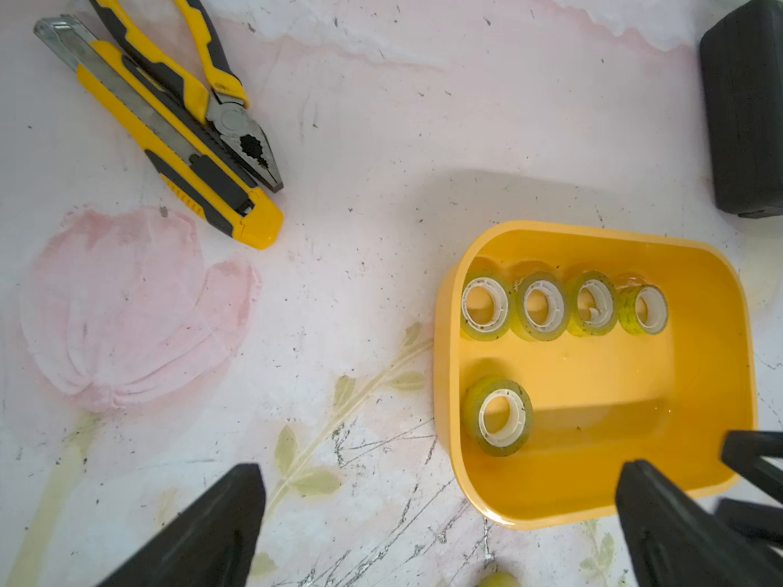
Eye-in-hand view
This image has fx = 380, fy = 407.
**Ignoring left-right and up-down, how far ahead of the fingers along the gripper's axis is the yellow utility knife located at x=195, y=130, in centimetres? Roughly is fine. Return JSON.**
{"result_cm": 17}

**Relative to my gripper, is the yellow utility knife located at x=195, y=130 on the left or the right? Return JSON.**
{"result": "left"}

